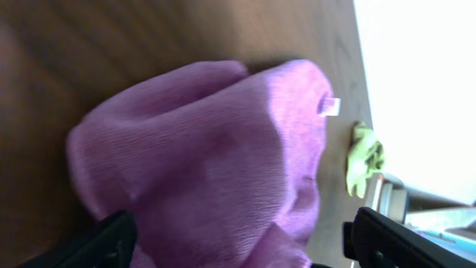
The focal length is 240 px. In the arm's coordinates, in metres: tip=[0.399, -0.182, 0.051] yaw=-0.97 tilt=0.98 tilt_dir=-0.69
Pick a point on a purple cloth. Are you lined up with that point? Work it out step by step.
Purple cloth: pixel (195, 150)
Spot straight below the gripper: (180, 196)
Error right in the picture ≈ 0.010 m
Error up in the picture ≈ 0.020 m
Picture right, in the arm's axes = (cos(yaw), sin(yaw)) = (cos(-0.97), sin(-0.97)) = (0.565, -0.825)
Picture up, in the arm's axes = (-sin(yaw), cos(yaw)) = (0.825, 0.565)
Move = error right × picture right + error up × picture up = 0.010 × (0.565, -0.825) + 0.020 × (0.825, 0.565) = (0.022, 0.003) m
Target = tip + move = (0.399, -0.182) + (0.022, 0.003) = (0.421, -0.179) m
Distance to move = √(0.022² + 0.003²) = 0.022 m
Lined up (within 0.02 m)? 0.022 ≥ 0.02, so no
